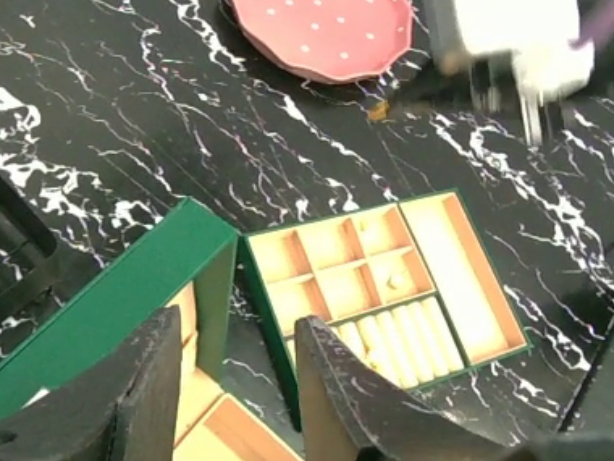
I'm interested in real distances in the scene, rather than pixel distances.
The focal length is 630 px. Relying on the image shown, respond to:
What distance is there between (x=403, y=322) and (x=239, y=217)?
15.8cm

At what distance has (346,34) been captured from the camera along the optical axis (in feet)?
2.106

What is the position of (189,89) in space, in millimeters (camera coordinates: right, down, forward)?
(-105, -125, 558)

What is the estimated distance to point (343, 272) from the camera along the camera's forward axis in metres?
0.526

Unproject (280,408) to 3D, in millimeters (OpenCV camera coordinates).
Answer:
(-20, 133, 468)

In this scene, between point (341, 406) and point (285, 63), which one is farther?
point (285, 63)

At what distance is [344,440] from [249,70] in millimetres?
536

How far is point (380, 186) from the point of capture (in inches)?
23.17

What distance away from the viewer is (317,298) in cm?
50.4

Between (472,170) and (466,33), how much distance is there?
16.75 inches

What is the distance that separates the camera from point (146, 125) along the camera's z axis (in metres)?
0.527

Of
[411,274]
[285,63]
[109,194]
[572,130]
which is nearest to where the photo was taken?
[109,194]

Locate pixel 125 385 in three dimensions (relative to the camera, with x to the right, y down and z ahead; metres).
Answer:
(-0.028, 0.024, 0.093)

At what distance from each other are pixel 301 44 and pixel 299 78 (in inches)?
1.36

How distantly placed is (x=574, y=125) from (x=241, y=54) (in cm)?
38.0

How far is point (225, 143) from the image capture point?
54.9 centimetres

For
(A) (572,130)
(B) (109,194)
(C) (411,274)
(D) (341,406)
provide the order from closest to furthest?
(D) (341,406) < (B) (109,194) < (C) (411,274) < (A) (572,130)

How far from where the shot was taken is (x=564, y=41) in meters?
0.227

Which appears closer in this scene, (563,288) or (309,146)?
(309,146)

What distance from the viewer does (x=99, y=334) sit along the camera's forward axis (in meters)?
0.228

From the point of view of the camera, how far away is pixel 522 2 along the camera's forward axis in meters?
0.226

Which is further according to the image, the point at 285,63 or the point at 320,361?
the point at 285,63

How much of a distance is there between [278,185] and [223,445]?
225 millimetres
